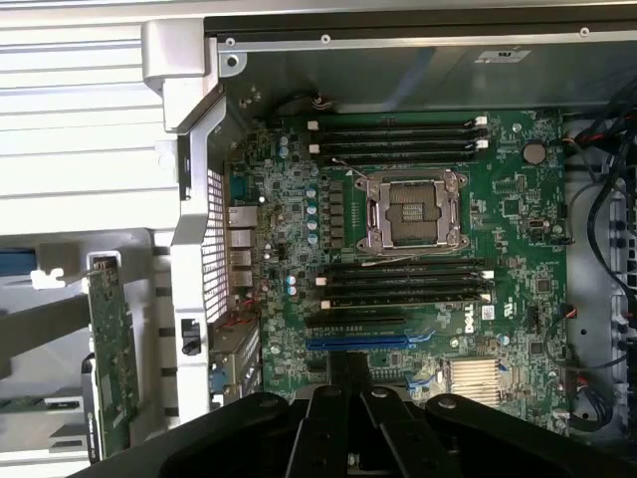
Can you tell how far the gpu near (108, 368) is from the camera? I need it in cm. Roughly 31.3 cm from the viewpoint.
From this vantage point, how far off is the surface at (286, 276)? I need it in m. Looks like 0.355 m.
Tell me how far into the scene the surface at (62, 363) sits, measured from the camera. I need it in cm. About 37.2 cm from the camera.
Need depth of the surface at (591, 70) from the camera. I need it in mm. Roughly 266 mm from the viewpoint.
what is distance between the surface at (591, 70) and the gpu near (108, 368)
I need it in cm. About 41.9 cm.
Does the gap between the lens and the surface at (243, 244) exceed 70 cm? No
